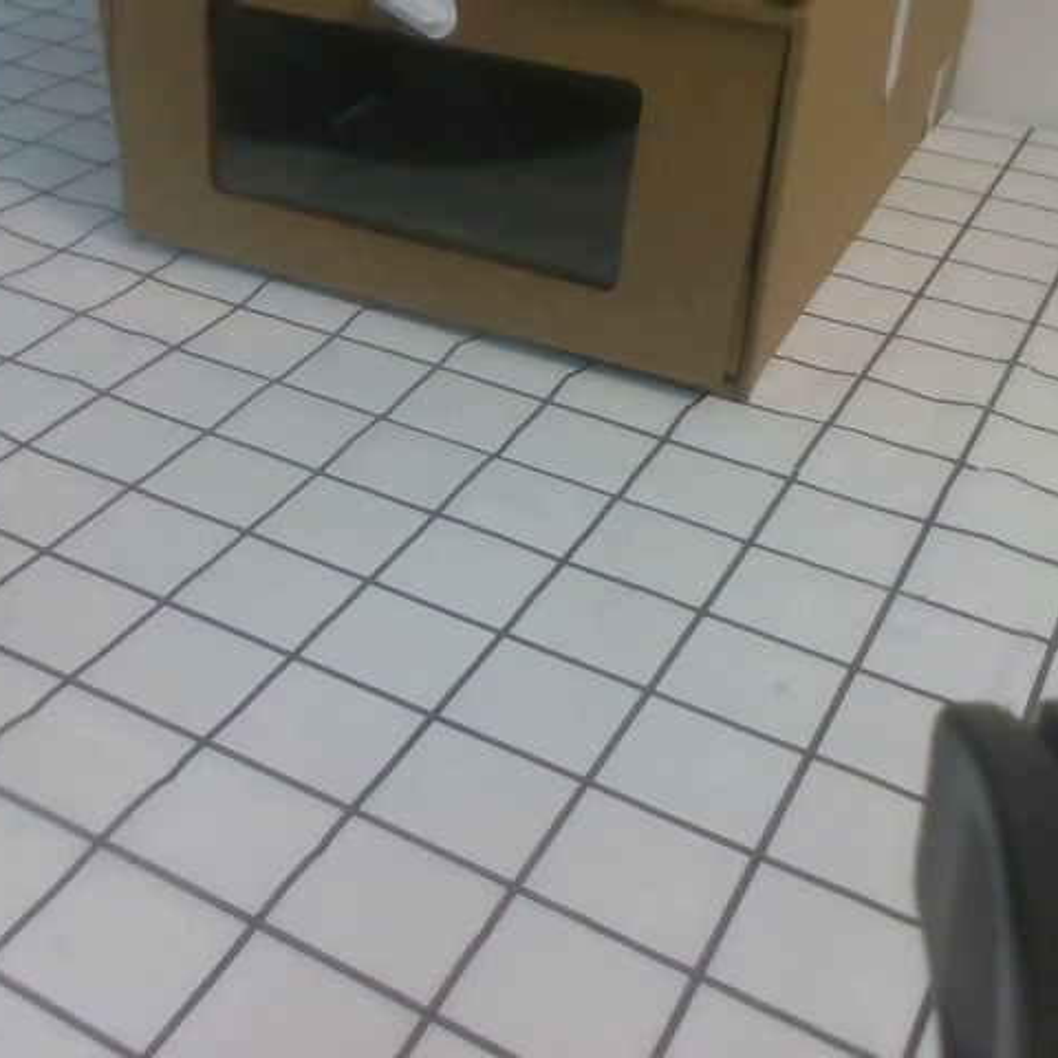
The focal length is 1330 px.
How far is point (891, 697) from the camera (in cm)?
37.8
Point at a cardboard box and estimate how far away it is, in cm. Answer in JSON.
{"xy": [677, 214], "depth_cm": 46.6}
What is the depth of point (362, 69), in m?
0.50
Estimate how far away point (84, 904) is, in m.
0.32
